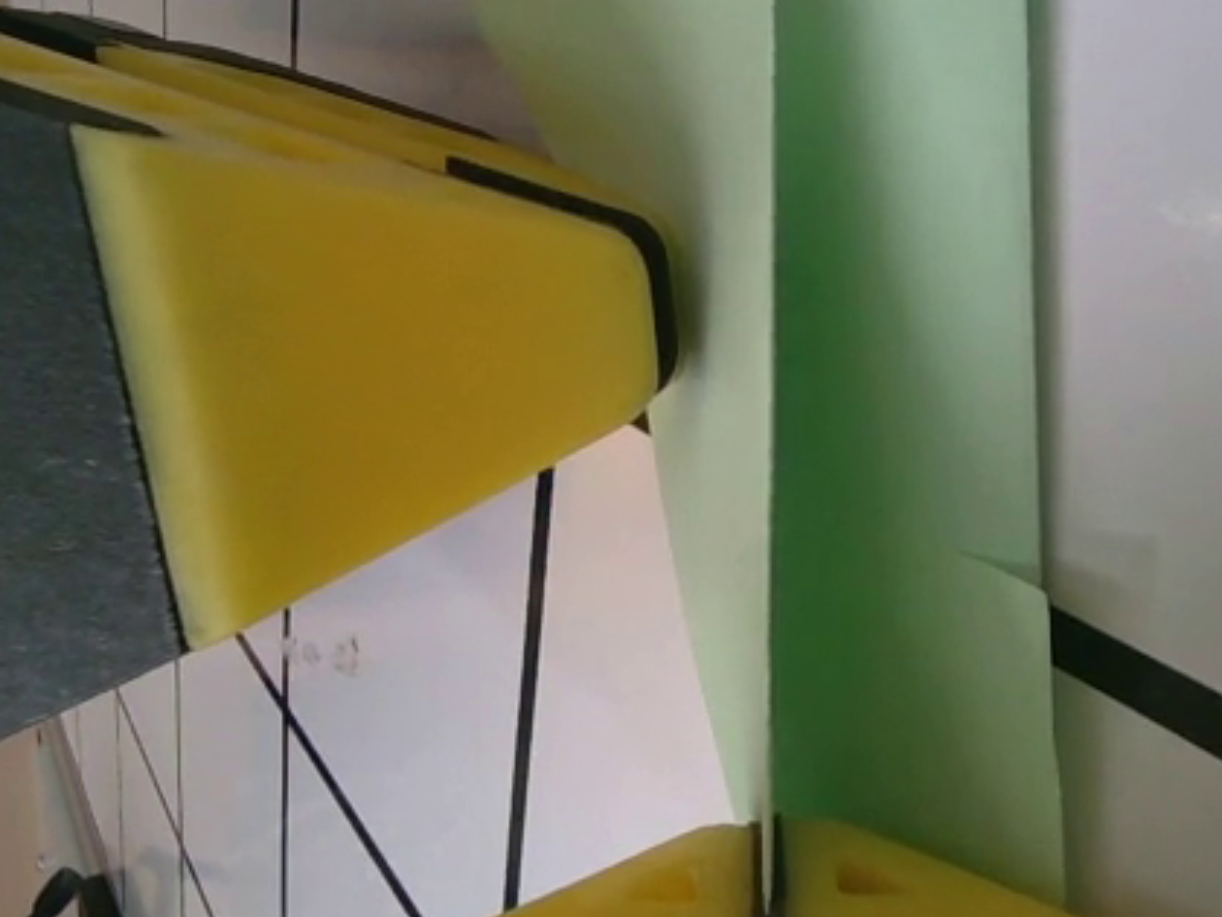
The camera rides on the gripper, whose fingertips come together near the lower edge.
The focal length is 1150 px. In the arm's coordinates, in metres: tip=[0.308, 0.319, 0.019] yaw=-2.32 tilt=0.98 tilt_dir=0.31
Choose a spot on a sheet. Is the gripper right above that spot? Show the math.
Sheet: at (909, 333)
Where the gripper would land: (853, 858)
Error right in the picture ≈ 0.012 m
Error up in the picture ≈ 0.044 m
Picture right, in the arm's axes = (cos(yaw), sin(yaw)) = (cos(-2.32), sin(-2.32)) = (-0.681, -0.732)
Picture up, in the arm's axes = (-sin(yaw), cos(yaw)) = (0.732, -0.681)
Move = error right × picture right + error up × picture up = 0.012 × (-0.681, -0.732) + 0.044 × (0.732, -0.681) = (0.024, -0.039) m
New position = tip + move = (0.308, 0.319) + (0.024, -0.039) = (0.332, 0.280) m
Length of the move = √(0.024² + (-0.039)²) = 0.046 m
Lined up (within 0.02 m)? 0.046 ≥ 0.02, so no
